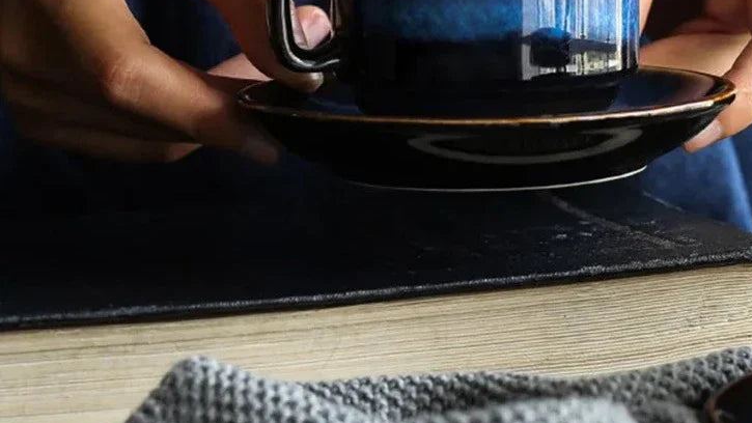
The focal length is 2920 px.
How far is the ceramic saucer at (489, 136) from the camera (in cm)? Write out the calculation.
Edge pixels: (244, 111), (732, 92)
True size ≈ 13.5 cm
Apparent size = √((732 − 244)² + (111 − 92)²) = 488 px
Depth = focal length × true size ÷ apparent size = 2920 × 13.5 ÷ 488 = 80.8 cm
